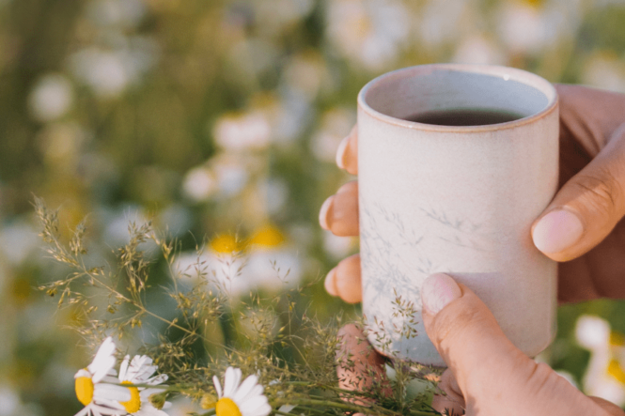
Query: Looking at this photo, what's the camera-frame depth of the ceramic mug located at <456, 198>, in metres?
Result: 0.465 metres
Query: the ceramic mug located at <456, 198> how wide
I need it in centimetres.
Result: 7.3 centimetres
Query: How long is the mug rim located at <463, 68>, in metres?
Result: 0.081 metres
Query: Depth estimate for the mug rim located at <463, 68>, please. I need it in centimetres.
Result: 52.0 centimetres
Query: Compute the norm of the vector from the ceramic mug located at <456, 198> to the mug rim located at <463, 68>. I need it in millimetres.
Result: 81 millimetres
